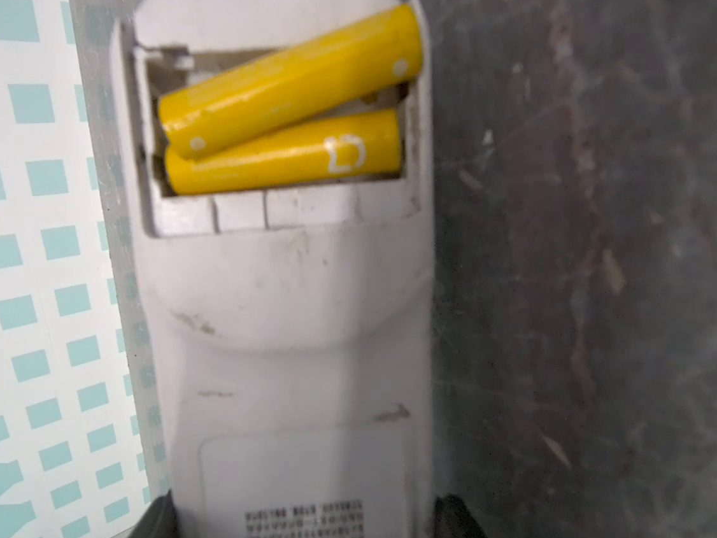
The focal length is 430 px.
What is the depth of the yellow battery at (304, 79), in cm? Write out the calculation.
True size ~ 4.3 cm
Opposite edges: (165, 132), (420, 36)
Apparent size = sqrt((420 - 165)**2 + (132 - 36)**2) = 272 px
Depth = focal length * true size / apparent size = 430 * 4.3 / 272 = 6.8 cm
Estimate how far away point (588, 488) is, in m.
0.07
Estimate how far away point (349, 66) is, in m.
0.07
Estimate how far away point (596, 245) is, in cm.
6.6
